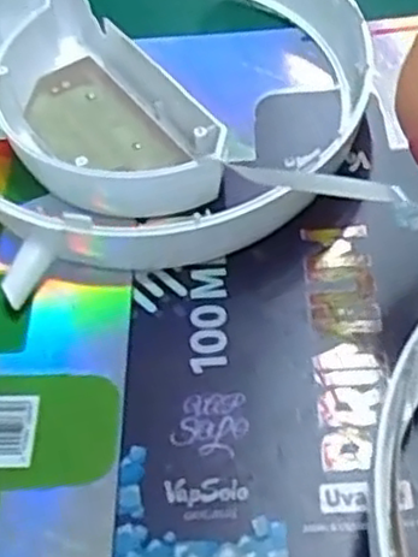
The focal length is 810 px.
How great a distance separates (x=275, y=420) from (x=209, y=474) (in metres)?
0.025

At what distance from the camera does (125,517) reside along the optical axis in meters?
0.234

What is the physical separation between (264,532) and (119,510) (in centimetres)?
4.0

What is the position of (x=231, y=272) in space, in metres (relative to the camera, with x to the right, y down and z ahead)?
(0.008, -0.002, 0.278)

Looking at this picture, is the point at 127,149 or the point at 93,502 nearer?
the point at 93,502

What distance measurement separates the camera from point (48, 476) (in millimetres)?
243

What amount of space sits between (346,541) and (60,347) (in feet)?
0.346

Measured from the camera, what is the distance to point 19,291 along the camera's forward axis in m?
0.267

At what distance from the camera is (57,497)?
0.238 m

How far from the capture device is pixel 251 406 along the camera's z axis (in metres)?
0.250

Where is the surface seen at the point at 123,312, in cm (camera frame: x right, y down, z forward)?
(-2.8, 1.1, 27.3)

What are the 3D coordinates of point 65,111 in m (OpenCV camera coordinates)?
(-0.056, -0.065, 0.315)

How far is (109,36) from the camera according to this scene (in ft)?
1.067

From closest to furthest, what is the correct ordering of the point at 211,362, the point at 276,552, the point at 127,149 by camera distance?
1. the point at 276,552
2. the point at 211,362
3. the point at 127,149

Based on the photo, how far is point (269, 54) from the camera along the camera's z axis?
13.15 inches

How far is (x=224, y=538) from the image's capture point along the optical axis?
229 mm

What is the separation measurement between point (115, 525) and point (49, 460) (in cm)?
2.8

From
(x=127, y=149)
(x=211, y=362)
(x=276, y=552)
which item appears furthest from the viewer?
(x=127, y=149)

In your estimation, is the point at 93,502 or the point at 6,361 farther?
the point at 6,361

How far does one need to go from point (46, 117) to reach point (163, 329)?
10.3 centimetres

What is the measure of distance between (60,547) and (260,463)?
5.9 cm

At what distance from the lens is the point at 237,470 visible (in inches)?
9.44

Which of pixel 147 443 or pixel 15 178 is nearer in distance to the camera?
pixel 147 443
